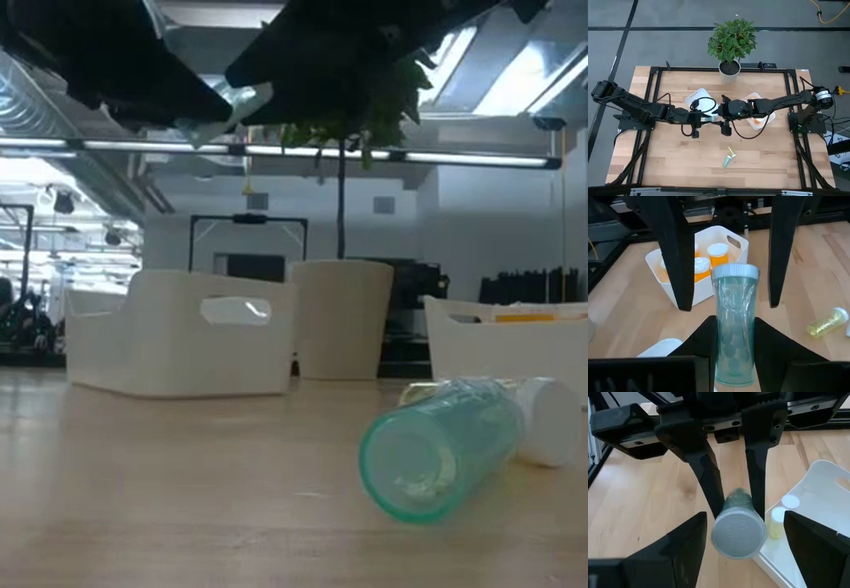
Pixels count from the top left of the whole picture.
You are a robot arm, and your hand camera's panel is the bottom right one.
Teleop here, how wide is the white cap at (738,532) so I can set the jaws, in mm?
28
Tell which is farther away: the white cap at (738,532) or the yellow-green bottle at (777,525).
yellow-green bottle
